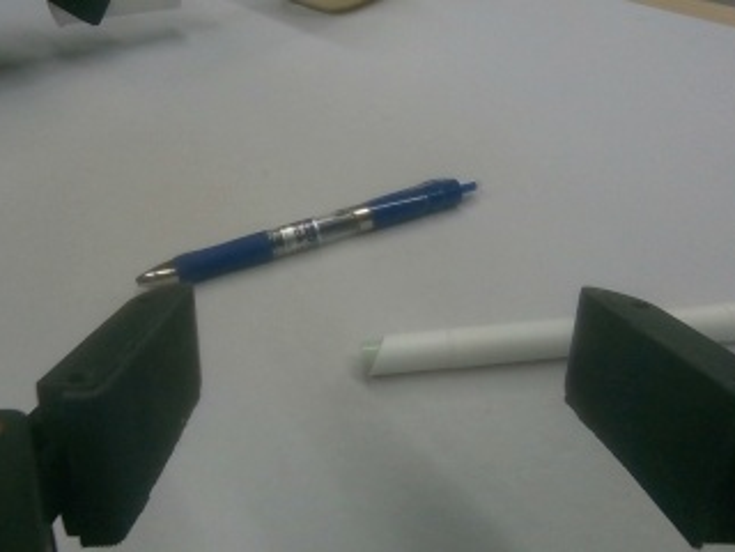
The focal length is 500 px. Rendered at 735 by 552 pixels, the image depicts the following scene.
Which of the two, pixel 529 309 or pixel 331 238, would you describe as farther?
pixel 331 238

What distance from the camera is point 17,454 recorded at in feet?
0.177

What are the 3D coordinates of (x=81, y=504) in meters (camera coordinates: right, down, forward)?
(-0.038, 0.030, 0.064)

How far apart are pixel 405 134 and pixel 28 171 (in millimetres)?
203

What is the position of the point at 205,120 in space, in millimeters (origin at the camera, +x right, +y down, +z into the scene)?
(-95, -90, 285)

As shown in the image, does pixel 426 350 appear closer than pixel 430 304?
Yes

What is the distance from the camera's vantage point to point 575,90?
0.296 metres

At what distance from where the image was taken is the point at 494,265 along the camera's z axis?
7.96 inches

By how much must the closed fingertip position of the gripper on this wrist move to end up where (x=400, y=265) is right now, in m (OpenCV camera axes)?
(0.011, -0.011, 0.090)

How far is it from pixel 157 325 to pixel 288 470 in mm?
86

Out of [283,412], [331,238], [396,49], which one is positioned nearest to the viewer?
[283,412]

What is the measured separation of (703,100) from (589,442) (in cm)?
23.0

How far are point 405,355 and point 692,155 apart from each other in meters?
0.187

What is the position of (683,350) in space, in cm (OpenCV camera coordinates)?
(4.6, 1.1, 7.6)

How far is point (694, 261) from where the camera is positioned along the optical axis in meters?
0.202

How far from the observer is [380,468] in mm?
147

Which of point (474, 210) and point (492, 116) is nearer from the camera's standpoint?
point (474, 210)

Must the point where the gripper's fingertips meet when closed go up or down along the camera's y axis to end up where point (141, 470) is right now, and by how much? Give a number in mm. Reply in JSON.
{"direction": "down", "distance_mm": 22}

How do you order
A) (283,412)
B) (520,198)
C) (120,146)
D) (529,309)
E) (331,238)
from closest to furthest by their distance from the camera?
(283,412), (529,309), (331,238), (520,198), (120,146)

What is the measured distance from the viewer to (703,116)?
0.273m

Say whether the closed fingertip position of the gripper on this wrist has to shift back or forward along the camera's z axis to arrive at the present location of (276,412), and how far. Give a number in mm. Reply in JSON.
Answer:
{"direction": "forward", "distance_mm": 47}

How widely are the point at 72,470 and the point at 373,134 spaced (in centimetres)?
23.5

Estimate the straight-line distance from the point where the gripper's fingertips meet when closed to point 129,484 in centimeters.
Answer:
6.1

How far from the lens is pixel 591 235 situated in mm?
213

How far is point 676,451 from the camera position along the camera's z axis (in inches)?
2.98

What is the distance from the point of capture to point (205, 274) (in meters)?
0.195

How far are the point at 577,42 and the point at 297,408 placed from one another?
1.024 ft
